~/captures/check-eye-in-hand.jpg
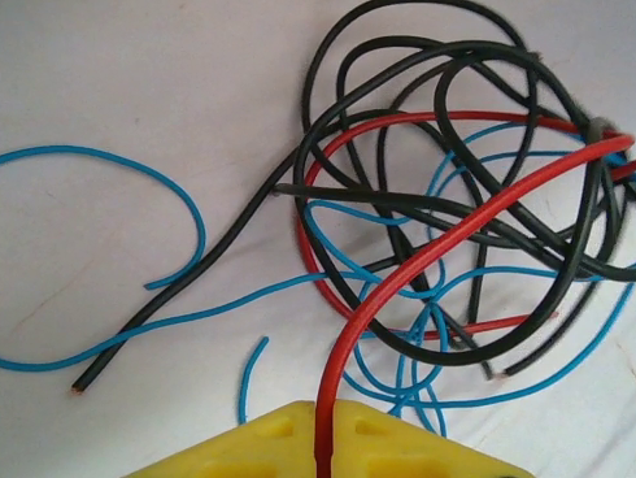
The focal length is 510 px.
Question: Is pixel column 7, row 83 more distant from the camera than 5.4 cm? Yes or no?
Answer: yes

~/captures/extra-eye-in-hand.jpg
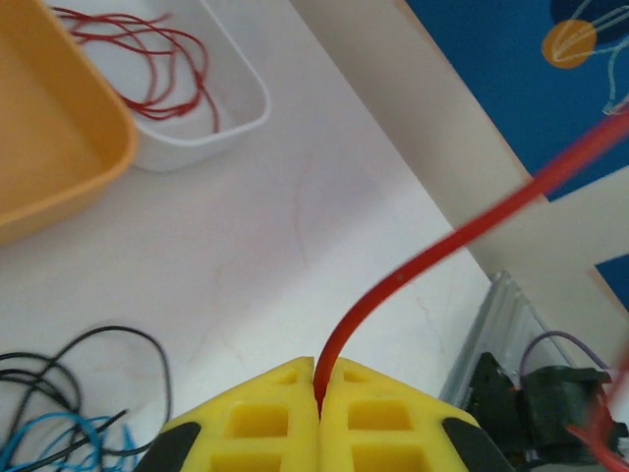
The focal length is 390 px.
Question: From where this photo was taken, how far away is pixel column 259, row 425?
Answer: 7.2 cm

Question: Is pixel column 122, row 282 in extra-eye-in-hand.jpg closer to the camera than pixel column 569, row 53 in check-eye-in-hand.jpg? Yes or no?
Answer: no

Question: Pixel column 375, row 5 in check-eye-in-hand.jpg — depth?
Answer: 19.0 cm

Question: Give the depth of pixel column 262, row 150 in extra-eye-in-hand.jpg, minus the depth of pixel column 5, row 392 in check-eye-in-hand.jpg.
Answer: 32.6 cm

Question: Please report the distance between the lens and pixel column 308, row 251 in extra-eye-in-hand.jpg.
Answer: 42.6 cm

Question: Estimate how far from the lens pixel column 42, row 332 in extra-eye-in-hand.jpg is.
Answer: 25.2 cm

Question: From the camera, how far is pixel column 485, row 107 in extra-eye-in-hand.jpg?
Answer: 60.8 cm

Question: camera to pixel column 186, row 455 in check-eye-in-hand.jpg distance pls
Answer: 7.1 cm

